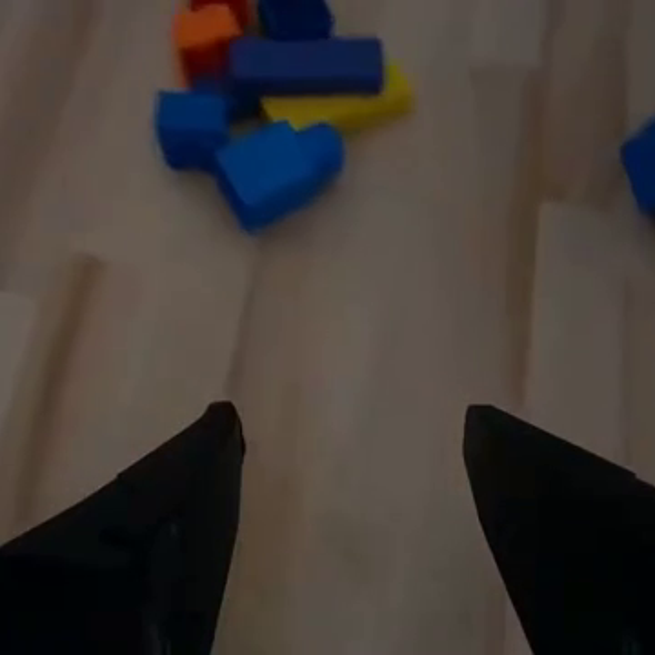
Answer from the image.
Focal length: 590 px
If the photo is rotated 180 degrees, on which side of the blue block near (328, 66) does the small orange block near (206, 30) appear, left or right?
right

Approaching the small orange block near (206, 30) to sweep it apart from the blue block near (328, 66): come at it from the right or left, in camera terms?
right

